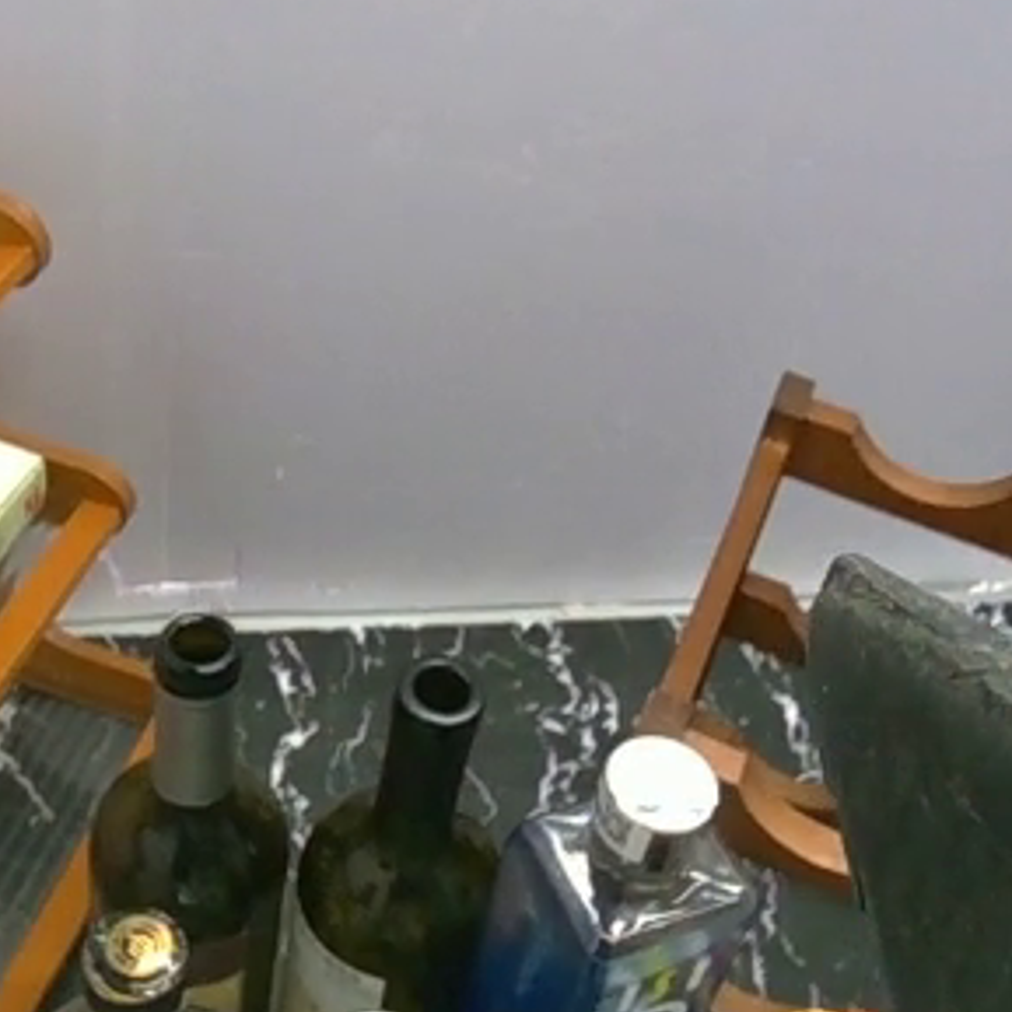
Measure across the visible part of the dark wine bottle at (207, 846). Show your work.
Real size ≈ 7.1 cm
Endpoints: (89, 835), (287, 854)
Size in pixels = √((287 - 89)² + (854 - 835)²) = 199 px
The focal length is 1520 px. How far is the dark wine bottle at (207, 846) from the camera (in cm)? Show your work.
Depth = focal length × real size / size in pixels = 1520 × 7.1 / 199 = 54.2 cm
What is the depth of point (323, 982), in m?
0.543
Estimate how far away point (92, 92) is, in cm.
68.7
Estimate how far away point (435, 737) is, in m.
0.478
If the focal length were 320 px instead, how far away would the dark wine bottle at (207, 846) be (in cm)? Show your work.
Depth = focal length × real size / size in pixels = 320 × 7.1 / 199 = 11.4 cm
